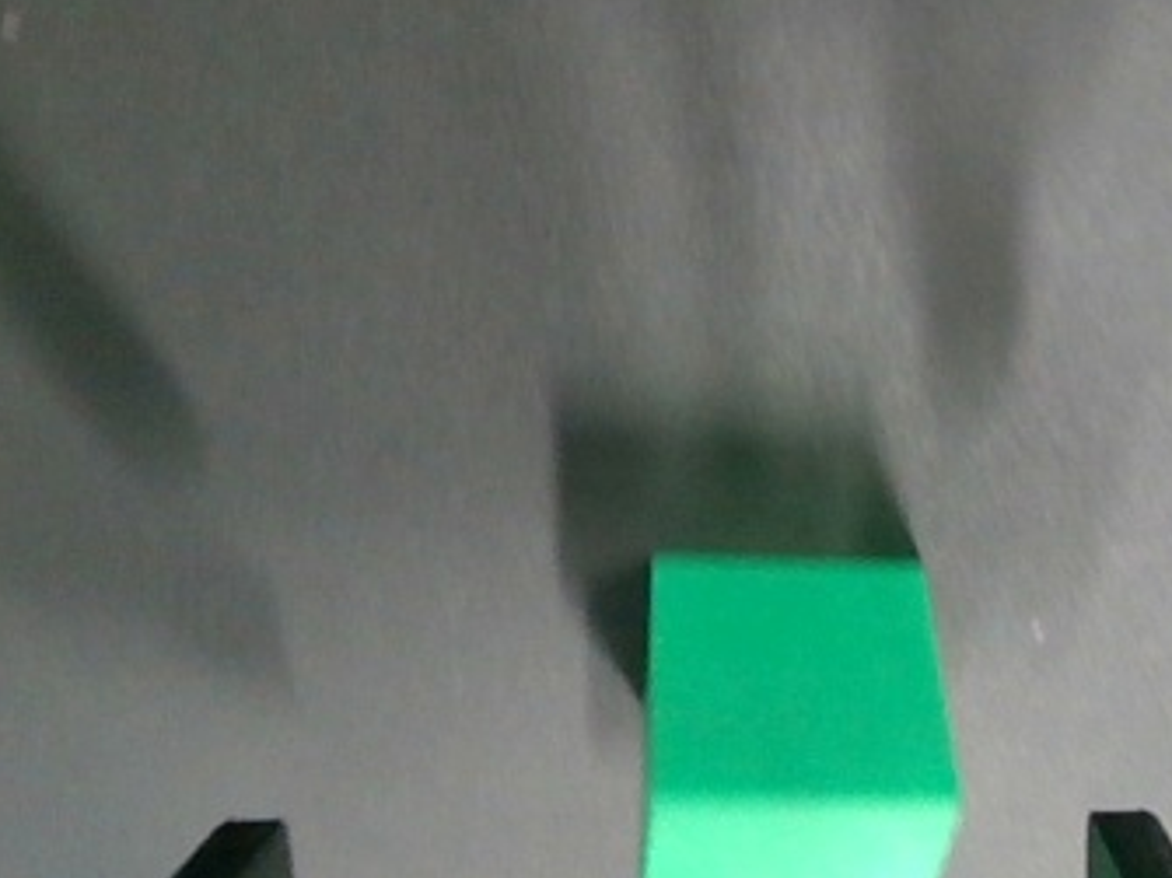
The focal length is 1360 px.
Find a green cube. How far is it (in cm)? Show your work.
Pixel: (806, 795)
Endpoints: (649, 751), (953, 760)
Apparent span = √((953 - 649)² + (760 - 751)²) = 304 px
Physical span ≈ 3.4 cm
Distance = focal length · physical span / apparent span = 1360 · 3.4 / 304 = 15.2 cm
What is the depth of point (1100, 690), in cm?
19.6
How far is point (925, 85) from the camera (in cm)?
12.5
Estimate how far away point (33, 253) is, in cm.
13.3
